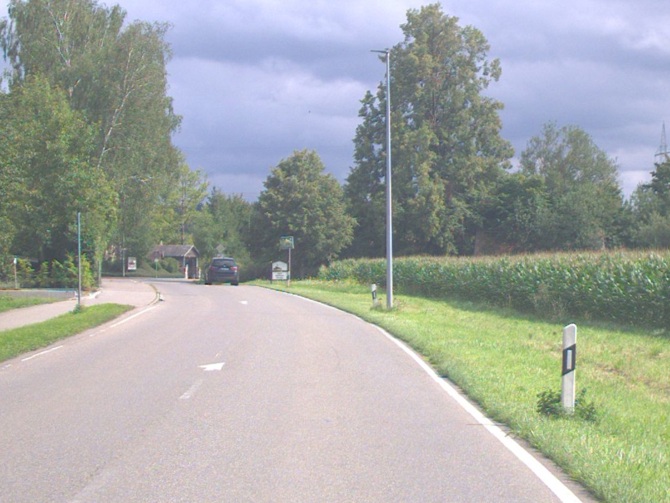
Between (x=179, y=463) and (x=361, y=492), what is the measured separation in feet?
8.06

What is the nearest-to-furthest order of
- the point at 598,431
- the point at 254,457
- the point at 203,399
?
the point at 254,457 → the point at 598,431 → the point at 203,399

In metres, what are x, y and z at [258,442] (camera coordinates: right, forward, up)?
(-0.65, 18.49, -1.62)

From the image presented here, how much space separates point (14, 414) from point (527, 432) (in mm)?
5473

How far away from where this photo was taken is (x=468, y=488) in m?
14.6

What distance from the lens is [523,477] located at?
1545cm

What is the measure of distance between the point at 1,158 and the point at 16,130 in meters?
0.97

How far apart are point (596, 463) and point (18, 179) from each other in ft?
151

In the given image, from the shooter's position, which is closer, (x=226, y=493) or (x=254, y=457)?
(x=226, y=493)

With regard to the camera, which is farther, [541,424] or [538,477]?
[541,424]

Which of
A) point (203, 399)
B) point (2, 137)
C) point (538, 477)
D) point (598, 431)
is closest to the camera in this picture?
point (538, 477)

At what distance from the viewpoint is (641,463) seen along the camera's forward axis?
614 inches

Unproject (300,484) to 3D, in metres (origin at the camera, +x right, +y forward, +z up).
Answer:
(-0.24, 14.80, -1.58)

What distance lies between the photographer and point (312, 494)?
1418 centimetres

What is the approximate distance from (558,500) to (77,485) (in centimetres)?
324

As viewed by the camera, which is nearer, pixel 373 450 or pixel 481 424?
pixel 373 450

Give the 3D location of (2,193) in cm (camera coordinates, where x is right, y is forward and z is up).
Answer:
(-922, 6044, 160)

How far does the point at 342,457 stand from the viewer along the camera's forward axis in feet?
55.3

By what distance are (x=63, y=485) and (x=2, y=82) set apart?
45877 millimetres

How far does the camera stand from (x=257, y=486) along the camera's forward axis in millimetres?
14540

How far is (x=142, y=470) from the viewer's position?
15.6m

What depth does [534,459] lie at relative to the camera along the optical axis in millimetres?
16616

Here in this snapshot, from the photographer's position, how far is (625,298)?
194ft
